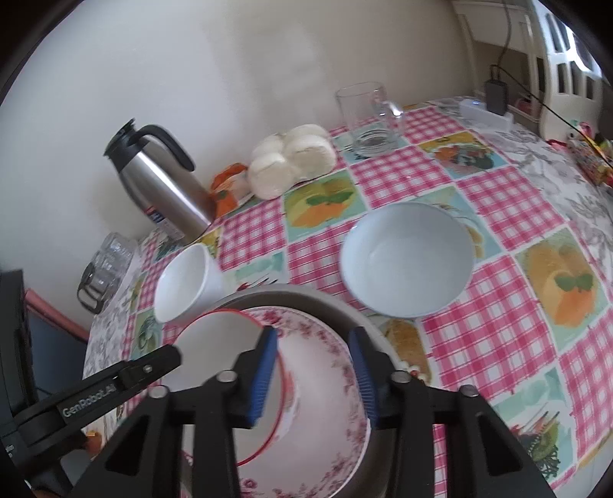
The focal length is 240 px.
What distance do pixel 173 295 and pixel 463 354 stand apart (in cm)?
36.5

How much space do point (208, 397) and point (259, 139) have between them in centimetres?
56.1

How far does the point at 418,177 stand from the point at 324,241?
0.528 feet

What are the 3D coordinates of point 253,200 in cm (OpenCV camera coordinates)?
(-10.4, -12.7, 41.1)

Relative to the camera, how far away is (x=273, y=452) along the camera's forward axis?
5.85 inches

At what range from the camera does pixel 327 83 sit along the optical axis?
403mm

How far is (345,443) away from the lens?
0.133 meters

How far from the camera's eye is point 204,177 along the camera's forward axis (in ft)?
1.751

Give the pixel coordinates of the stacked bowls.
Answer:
[229, 356]

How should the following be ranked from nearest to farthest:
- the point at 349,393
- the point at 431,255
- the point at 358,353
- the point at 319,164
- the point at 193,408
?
the point at 193,408
the point at 358,353
the point at 349,393
the point at 431,255
the point at 319,164

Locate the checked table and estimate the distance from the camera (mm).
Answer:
(497, 325), 160 mm

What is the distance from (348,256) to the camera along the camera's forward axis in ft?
0.669

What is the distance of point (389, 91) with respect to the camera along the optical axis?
16.56 inches

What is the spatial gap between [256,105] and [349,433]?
22.89 inches

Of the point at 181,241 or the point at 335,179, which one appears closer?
the point at 335,179

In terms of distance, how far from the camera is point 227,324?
0.163 metres

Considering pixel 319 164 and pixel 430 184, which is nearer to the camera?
pixel 430 184

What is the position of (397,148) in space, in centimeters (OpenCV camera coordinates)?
(14.7, -20.7, 34.1)

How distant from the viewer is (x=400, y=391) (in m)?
0.068
